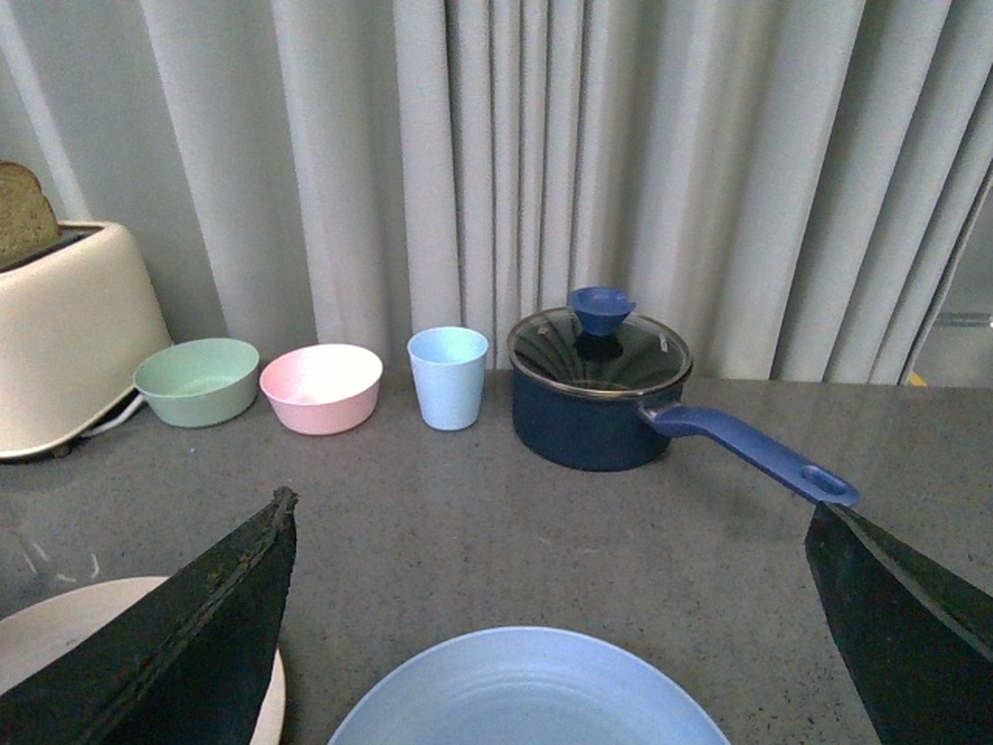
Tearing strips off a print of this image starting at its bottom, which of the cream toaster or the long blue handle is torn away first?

the long blue handle

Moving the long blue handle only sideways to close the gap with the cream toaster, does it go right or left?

left

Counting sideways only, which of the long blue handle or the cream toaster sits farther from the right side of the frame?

the cream toaster

